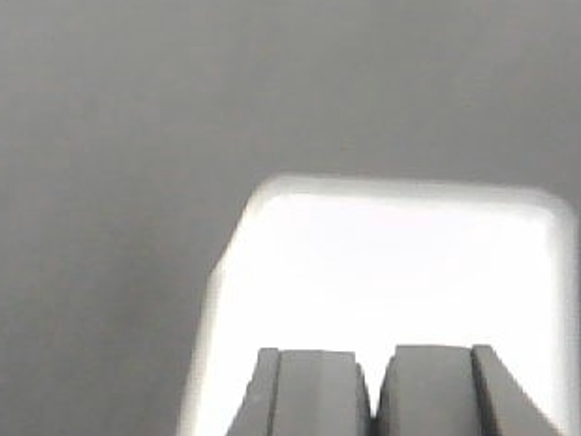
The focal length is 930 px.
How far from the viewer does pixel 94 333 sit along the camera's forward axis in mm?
421

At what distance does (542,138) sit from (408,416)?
38.9 cm

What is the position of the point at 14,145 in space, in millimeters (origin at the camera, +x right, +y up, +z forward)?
(-142, 38, 496)

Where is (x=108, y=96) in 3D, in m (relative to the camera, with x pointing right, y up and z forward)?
(-0.099, 0.066, 0.513)

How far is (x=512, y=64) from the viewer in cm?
50.1

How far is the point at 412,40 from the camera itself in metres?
0.521

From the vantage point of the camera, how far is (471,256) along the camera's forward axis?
0.425 m

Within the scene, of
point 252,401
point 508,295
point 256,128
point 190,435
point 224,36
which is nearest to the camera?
point 252,401

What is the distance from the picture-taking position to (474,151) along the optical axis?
465 millimetres

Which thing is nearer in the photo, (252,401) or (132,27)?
(252,401)

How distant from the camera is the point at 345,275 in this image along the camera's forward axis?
424 mm

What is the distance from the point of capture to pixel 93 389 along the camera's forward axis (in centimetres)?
40.4

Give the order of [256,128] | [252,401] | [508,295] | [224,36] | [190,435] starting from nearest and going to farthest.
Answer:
1. [252,401]
2. [190,435]
3. [508,295]
4. [256,128]
5. [224,36]

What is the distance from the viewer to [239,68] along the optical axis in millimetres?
518

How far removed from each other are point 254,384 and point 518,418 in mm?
30

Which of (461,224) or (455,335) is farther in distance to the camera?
(461,224)

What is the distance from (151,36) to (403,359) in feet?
1.504

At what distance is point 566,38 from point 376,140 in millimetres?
131

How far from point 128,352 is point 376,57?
0.215m

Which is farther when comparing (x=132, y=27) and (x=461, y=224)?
(x=132, y=27)

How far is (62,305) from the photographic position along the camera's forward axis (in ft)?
1.417

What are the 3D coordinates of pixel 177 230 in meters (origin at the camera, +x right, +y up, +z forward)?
(-0.054, -0.006, 0.453)

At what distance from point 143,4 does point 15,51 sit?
0.254 ft
